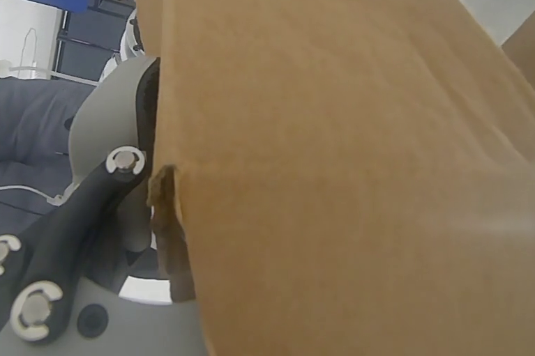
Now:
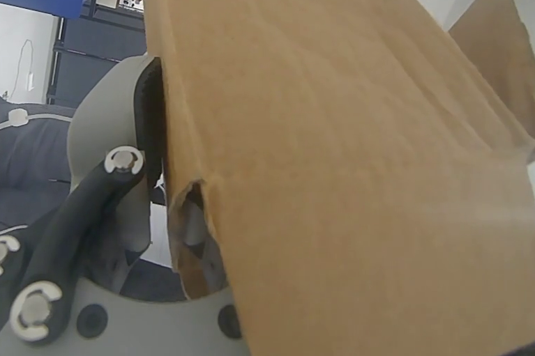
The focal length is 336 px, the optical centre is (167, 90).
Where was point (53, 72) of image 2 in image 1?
[56, 62]
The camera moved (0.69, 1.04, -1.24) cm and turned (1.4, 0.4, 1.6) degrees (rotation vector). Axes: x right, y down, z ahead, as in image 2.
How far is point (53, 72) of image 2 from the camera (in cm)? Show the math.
In image 1: (56, 62)
Lens distortion: small
With the camera's turn undone = (56, 62) rotated by (-1.4, -0.4, -1.6) degrees = (53, 73)
Parallax in y = 73 - 72 = 1 px, too small to triangulate
Estimated depth ≈ 404.1 cm
